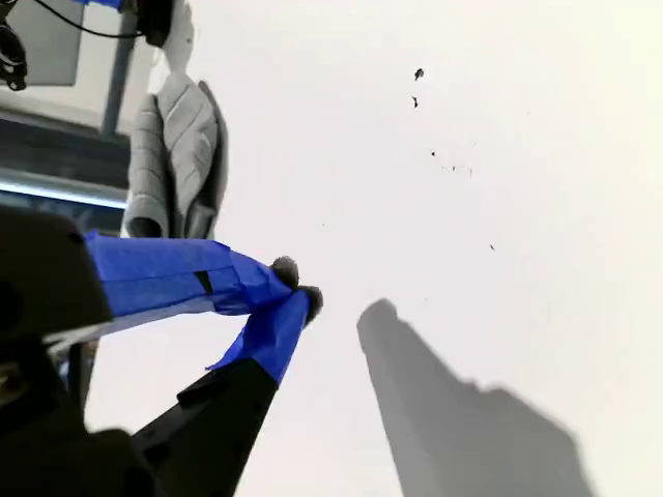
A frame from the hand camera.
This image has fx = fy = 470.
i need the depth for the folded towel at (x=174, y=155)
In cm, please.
Roughly 33.6 cm.
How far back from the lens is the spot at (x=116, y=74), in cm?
That's 239.1 cm.
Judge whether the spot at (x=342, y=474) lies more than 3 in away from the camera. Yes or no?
Yes
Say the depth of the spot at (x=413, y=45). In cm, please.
It's 14.9 cm away.
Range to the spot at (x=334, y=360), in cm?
Around 16.7 cm.
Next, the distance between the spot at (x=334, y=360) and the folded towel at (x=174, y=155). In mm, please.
They're about 231 mm apart.
